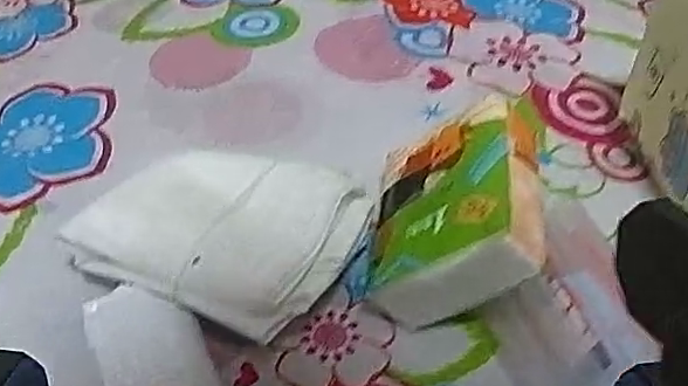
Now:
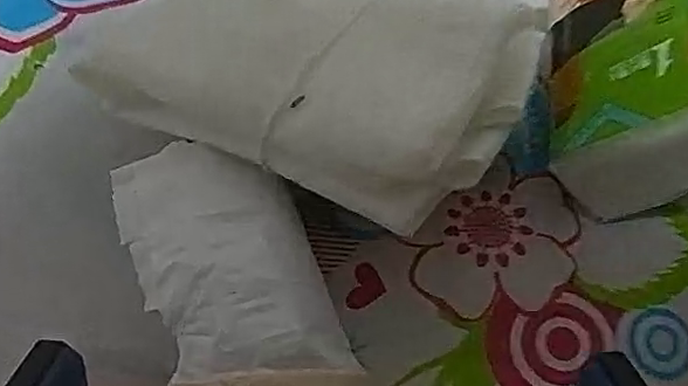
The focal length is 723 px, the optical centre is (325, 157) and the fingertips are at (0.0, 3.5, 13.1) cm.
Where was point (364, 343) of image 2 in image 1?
out of view
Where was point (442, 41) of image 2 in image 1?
[292, 214]
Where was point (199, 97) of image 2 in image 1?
[135, 255]
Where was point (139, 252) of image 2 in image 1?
[100, 354]
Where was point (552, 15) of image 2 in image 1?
[383, 186]
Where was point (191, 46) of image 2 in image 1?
[128, 220]
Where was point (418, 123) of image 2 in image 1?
[271, 270]
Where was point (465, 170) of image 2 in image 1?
[301, 300]
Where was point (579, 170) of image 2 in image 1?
[388, 297]
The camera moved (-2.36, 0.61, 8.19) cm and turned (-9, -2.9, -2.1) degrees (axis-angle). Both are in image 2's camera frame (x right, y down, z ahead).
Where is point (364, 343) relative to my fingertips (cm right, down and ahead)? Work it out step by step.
Same point in image 1: out of view, so can't triangulate
Estimated depth ≈ 13.8 cm
Right of the camera = (x - centre x) · depth / focal length = (364 - 325) · 13.8 / 723 = 0.7 cm
Down from the camera = (y - centre y) · depth / focal length = (343 - 157) · 13.8 / 723 = 3.6 cm
From the fingertips = (right, down, depth) - fingertips = (0.7, 3.6, 13.8) - (0.0, 3.5, 13.1) = (0.7, 0.1, 0.7) cm
Would the fingertips close on that exact spot? maybe
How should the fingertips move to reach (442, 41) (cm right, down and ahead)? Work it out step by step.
Same point in image 1: (292, 214)
Lens distortion: small
Corrected for the turn = (292, 214) rotated by (9, 2.9, 2.1) degrees = (329, 100)
Shift in x = 329 - 442 = -113 px
Pixels from centre = 329 - 325 = 4 px
Depth = (focal length · move right - pixels from centre · move ahead) / shift = (723 · (-2.36) - 4 · 8.19) / (-113) = (-1706.28 - 32.76) / (-113) = -1739.04 / (-113) = 15.4 cm
Right of the camera = (x - centre x) · depth / focal length = (442 - 325) · 15.4 / 723 = 2.5 cm
Down from the camera = (y - centre y) · depth / focal length = (41 - 157) · 15.4 / 723 = -2.5 cm
From the fingertips = (right, down, depth) - fingertips = (2.5, -2.5, 15.4) - (0.0, 3.5, 13.1) = (2.5, -6.0, 2.3) cm
Would the fingertips close on that exact spot? no
